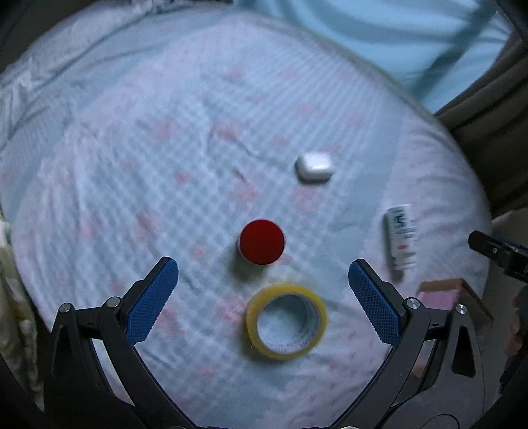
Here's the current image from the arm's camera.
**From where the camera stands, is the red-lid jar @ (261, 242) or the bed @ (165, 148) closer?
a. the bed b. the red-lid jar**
b

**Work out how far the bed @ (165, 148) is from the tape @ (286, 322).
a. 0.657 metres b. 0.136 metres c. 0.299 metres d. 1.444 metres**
c

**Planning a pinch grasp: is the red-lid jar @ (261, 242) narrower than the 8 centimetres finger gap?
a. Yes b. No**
a

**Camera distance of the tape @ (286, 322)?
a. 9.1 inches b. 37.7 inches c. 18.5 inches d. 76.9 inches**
a

